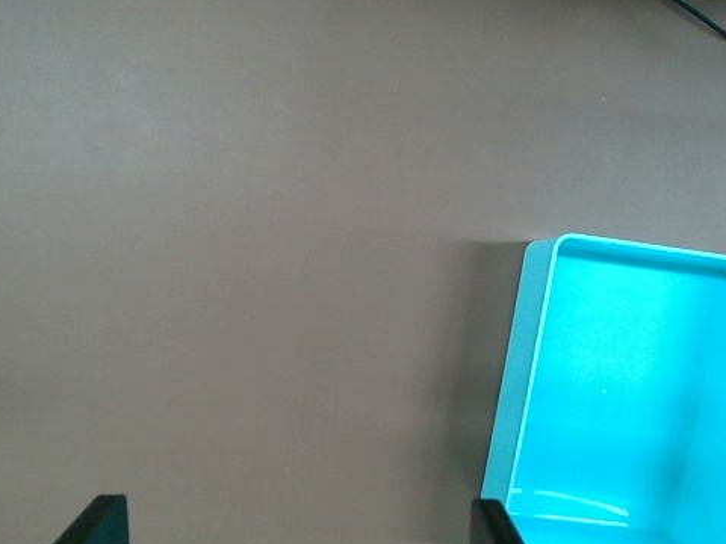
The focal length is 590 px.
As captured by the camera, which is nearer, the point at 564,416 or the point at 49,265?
the point at 49,265

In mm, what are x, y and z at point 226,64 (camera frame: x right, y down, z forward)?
(-134, -203, 578)

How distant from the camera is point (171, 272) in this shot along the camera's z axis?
0.591 m

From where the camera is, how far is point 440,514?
628 millimetres

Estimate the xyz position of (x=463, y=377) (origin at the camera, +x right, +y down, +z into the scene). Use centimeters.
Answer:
(10.6, 11.1, 61.7)

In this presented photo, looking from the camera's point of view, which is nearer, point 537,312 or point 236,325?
point 537,312

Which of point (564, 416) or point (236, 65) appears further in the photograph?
point (564, 416)

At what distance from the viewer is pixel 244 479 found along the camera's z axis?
24.16 inches

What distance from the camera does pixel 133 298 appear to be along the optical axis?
59.1cm

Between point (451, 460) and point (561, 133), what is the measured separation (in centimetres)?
35.8

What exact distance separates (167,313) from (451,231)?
11.94 inches

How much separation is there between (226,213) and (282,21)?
195 millimetres

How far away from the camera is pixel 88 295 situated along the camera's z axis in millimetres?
589

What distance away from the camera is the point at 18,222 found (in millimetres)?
579

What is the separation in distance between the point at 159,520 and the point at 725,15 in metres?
0.781

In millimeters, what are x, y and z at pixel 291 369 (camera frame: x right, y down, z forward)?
(-75, 102, 606)

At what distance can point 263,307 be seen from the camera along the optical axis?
23.60 inches

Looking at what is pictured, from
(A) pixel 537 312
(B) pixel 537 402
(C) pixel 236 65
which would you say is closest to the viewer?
(A) pixel 537 312

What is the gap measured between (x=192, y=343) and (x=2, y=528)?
0.969 feet

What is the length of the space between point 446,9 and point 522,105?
119mm

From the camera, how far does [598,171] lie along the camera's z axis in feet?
1.991

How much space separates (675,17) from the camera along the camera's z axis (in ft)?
1.963

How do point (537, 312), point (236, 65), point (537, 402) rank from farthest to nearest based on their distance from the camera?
point (537, 402) > point (236, 65) > point (537, 312)
